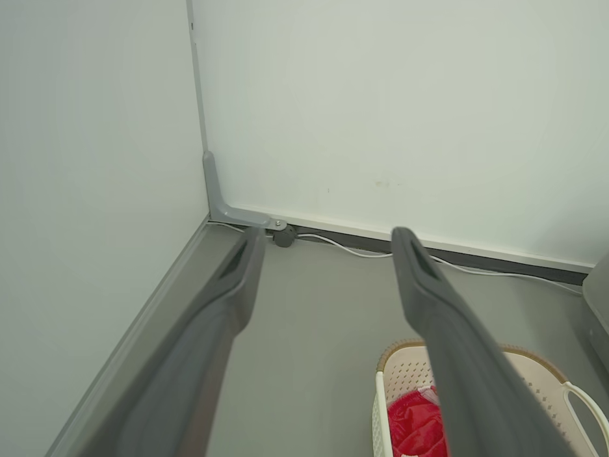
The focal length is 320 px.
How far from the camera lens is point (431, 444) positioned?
40.6 centimetres

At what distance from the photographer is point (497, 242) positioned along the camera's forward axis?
2.327 ft

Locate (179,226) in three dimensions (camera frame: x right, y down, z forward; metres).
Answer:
(-0.230, -0.003, 0.591)

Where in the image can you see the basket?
(578, 402)

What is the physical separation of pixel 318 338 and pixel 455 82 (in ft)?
1.664

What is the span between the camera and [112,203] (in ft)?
1.335

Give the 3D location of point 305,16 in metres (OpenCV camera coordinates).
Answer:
(0.001, -0.342, 0.498)

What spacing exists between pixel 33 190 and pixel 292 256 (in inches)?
19.30

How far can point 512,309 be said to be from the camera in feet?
2.146

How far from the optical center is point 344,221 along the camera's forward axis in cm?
73.4

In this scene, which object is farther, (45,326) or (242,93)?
(242,93)

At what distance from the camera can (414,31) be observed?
48.9 cm

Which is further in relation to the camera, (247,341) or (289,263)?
(289,263)

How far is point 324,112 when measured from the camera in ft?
1.936

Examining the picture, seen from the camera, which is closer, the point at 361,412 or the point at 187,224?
the point at 361,412

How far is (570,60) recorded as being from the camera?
1.552ft

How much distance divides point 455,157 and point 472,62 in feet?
0.564

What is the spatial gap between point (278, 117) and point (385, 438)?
53.0cm
